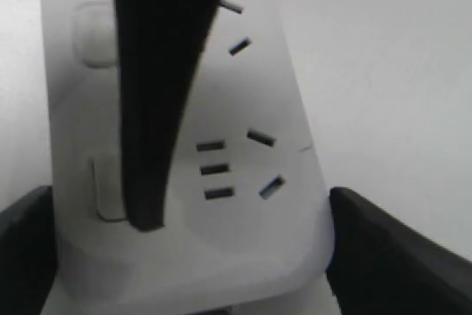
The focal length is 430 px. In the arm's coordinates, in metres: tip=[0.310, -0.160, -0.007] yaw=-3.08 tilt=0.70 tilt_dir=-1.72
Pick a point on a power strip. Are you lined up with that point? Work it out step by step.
Power strip: pixel (262, 228)
Where the gripper would land if lowered vertically: (196, 236)
Offset right in the picture ≈ 0.012 m
Offset up in the picture ≈ 0.000 m
Picture right, in the arm's axes = (cos(yaw), sin(yaw)) = (cos(-3.08), sin(-3.08)) = (-0.998, -0.062)
Picture up, in the arm's axes = (-sin(yaw), cos(yaw)) = (0.062, -0.998)
Move = offset right * picture right + offset up * picture up = 0.012 * (-0.998, -0.062) + 0.000 * (0.062, -0.998) = (-0.012, -0.001) m
Goal = tip + move = (0.310, -0.160) + (-0.012, -0.001) = (0.298, -0.161) m
Length of the move = sqrt((-0.012)^2 + (-0.001)^2) = 0.012 m
Lined up (within 0.02 m)? 0.012 < 0.02, so yes
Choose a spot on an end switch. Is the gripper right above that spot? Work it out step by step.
End switch: pixel (103, 189)
Where the gripper would land if lowered vertically: (196, 236)
Offset right in the picture ≈ -0.026 m
Offset up in the picture ≈ 0.010 m
Picture right, in the arm's axes = (cos(yaw), sin(yaw)) = (cos(-3.08), sin(-3.08)) = (-0.998, -0.062)
Picture up, in the arm's axes = (-sin(yaw), cos(yaw)) = (0.062, -0.998)
Move = offset right * picture right + offset up * picture up = -0.026 * (-0.998, -0.062) + 0.010 * (0.062, -0.998) = (0.027, -0.008) m
Goal = tip + move = (0.310, -0.160) + (0.027, -0.008) = (0.337, -0.168) m
Length of the move = sqrt(0.027^2 + (-0.008)^2) = 0.028 m
Lined up (within 0.02 m)? 0.028 >= 0.02, so no
